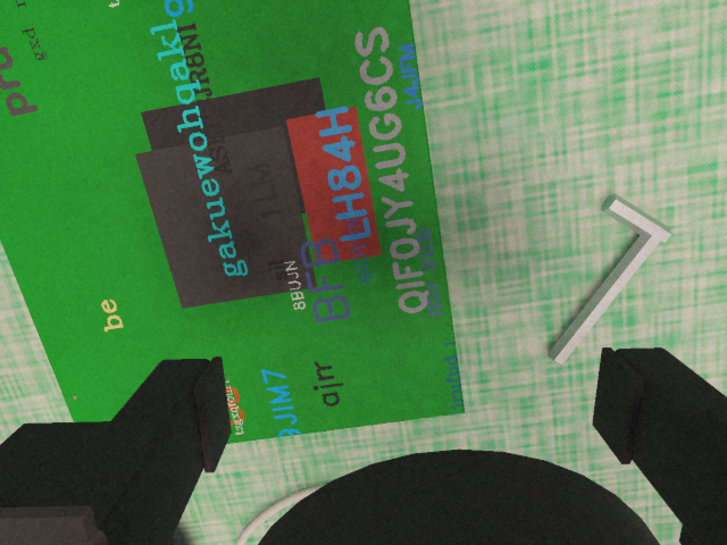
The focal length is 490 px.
**Question:** Quick one: depth of the box located at (x=227, y=206), in inches?
**Answer:** 7.9

**Question:** Camera-to-hex key located at (x=618, y=276) range, in inches?
**Answer:** 8.8

**Question:** Tell me the distance from the viewpoint to the spot at pixel (x=164, y=263). Answer in inches.
**Answer:** 8.3

**Question:** Figure out whether the spot at pixel (x=441, y=64) or the spot at pixel (x=617, y=396) is nearer the camera.
**Answer:** spot at pixel (x=617, y=396)

**Question:** Looking at this photo, what's the depth of the spot at pixel (x=592, y=476), in inches?
**Answer:** 10.4

**Question:** Is the spot at pixel (x=198, y=233) nearer than 4.2 inches to the camera or not?
**Answer:** no

**Question:** Estimate depth: the spot at pixel (x=715, y=196). Answer in inches.
**Answer:** 8.6

**Question:** Could you estimate how far the spot at pixel (x=39, y=39) is from the camera, in inches?
**Answer:** 7.3

